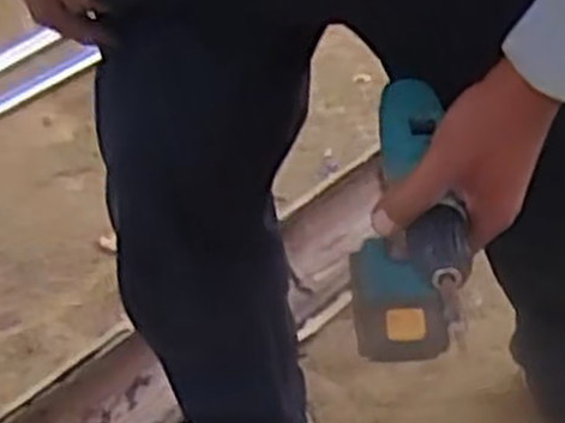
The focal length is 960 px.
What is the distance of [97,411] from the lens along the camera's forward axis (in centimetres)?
122.0

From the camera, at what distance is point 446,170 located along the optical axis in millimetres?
605

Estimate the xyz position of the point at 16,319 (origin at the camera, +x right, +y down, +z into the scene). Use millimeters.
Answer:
(-361, 153, 1388)

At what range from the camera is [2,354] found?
1348 mm

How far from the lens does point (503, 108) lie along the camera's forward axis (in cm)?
59.3

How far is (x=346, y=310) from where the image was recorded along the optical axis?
4.469 feet

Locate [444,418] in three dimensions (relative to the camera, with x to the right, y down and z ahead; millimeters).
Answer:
(213, 273, 1226)

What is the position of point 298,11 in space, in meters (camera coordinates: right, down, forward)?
(0.014, -0.145, 0.724)

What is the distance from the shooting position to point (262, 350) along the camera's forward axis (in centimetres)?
93.3

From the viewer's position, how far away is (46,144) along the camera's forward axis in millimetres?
1623

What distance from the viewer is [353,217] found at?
57.52 inches

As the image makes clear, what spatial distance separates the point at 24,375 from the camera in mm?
1326
